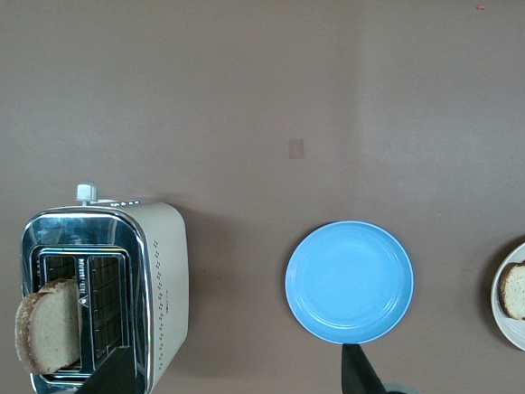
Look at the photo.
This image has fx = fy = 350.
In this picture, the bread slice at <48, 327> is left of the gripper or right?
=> left
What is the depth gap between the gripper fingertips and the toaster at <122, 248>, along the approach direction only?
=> about 23.0 cm
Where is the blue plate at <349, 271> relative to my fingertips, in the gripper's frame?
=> 14.7 cm right, 5.3 cm down and 39.3 cm forward
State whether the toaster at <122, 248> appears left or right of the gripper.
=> left
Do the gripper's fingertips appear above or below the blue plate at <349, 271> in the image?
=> below
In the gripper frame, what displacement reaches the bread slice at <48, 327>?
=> 22.8 cm left, 7.5 cm down and 21.4 cm forward
